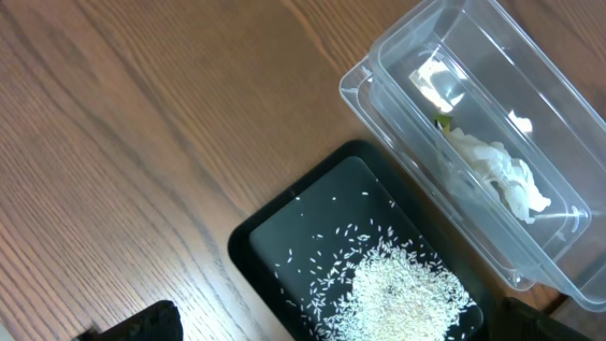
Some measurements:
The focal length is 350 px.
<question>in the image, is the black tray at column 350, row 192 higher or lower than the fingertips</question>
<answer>higher</answer>
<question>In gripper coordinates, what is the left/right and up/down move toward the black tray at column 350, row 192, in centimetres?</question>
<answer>1.9 cm right / 10.1 cm down</answer>
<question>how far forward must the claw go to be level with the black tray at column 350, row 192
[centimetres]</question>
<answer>29.0 cm</answer>
